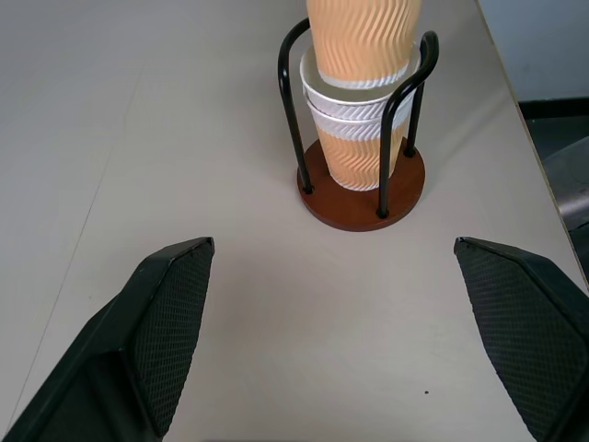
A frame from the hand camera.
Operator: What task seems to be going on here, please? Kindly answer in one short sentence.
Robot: The gripper seems to be stacking or unstacking paper cups in a holder.
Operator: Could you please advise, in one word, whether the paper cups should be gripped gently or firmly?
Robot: Gently
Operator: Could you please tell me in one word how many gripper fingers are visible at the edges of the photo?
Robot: Two
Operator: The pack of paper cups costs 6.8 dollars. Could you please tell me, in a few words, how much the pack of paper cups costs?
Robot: 6.8 dollars
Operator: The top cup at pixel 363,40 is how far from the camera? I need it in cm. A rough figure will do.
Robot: ~18 centimeters
